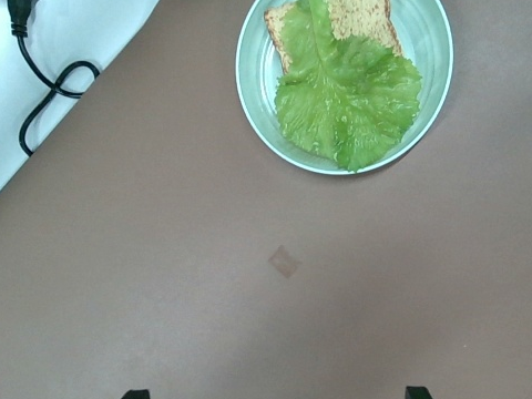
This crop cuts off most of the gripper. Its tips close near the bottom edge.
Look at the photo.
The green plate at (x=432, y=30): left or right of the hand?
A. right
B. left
A
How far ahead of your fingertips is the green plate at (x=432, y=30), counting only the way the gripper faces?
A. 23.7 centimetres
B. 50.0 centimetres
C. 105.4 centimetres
A
